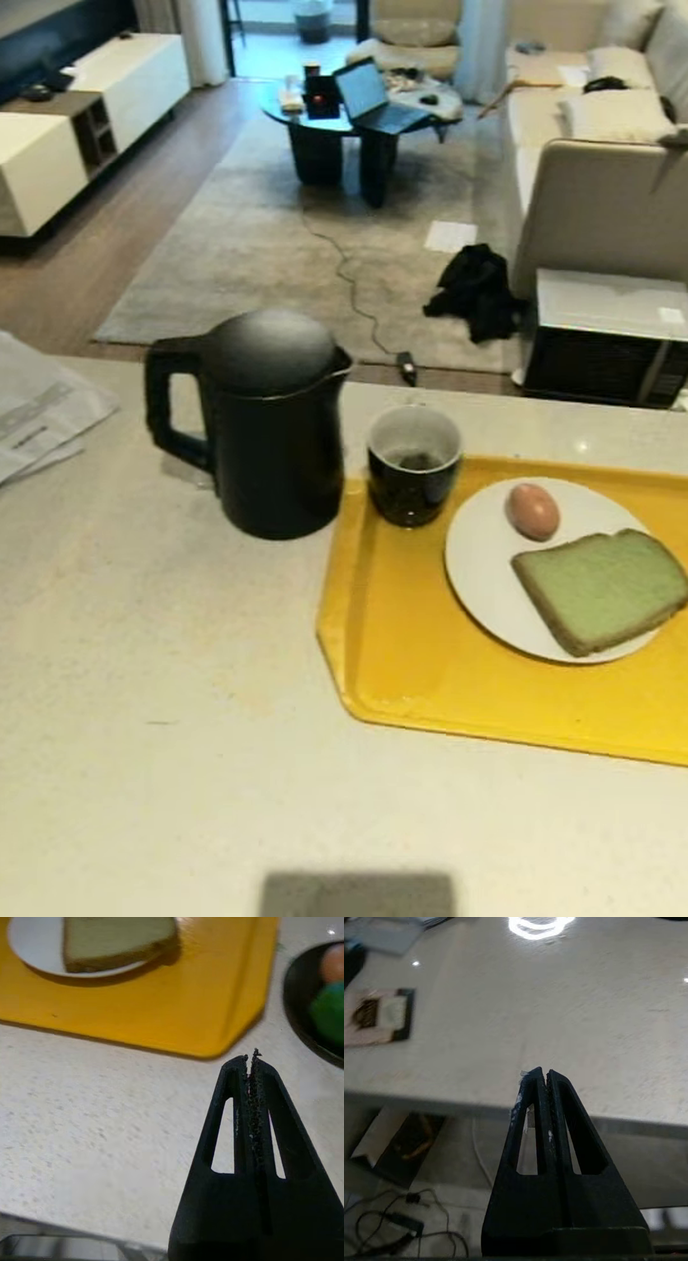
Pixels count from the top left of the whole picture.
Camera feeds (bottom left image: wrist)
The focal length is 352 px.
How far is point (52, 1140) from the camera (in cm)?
30.1
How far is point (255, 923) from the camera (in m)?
0.453
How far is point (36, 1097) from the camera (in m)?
0.322
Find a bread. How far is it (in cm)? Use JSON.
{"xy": [117, 937], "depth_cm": 39.4}
